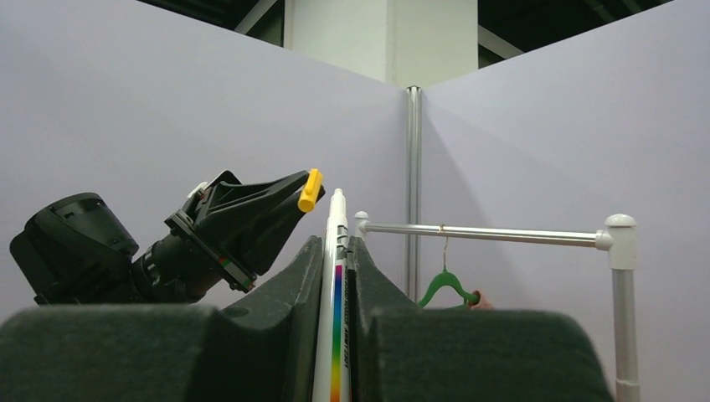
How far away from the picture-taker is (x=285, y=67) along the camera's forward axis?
0.810m

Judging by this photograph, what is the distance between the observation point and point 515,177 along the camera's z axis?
0.791 meters

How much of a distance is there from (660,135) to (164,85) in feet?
2.824

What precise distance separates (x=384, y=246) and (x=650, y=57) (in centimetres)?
65.3

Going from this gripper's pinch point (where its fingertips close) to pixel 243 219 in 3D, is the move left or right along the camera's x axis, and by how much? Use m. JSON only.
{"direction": "left", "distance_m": 0.070}

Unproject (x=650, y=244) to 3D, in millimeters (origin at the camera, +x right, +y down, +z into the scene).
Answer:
(498, 74, 592)

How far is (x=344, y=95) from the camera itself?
90.4 centimetres

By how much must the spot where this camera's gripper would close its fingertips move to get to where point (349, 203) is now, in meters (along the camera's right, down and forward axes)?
(0.002, -0.008, 0.736)

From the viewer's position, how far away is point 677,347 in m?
0.558

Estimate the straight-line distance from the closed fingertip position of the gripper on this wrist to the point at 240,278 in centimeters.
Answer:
14.1

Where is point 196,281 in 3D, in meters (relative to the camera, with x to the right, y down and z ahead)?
(-0.120, 0.064, 0.279)

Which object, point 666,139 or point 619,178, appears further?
point 619,178

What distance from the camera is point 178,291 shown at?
0.275m

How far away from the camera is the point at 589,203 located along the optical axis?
2.198 ft

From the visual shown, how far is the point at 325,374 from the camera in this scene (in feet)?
0.287

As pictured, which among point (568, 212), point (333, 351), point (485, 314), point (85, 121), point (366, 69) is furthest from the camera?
point (366, 69)

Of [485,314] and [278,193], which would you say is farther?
[278,193]

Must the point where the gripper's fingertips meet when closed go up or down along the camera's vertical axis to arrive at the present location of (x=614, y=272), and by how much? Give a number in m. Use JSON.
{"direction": "down", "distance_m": 0.067}

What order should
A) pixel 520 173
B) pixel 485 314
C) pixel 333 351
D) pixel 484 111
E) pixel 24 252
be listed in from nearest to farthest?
pixel 485 314
pixel 333 351
pixel 24 252
pixel 520 173
pixel 484 111

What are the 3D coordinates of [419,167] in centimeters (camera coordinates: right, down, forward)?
(19.4, -8.9, 101.8)

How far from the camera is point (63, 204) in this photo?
0.913 ft

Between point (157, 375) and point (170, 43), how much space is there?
0.773m

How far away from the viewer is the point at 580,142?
2.252 ft

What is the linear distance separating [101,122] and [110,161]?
0.212 ft

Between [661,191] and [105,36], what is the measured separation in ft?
3.154

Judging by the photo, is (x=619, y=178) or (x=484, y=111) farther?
(x=484, y=111)

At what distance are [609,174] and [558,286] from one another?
0.757ft
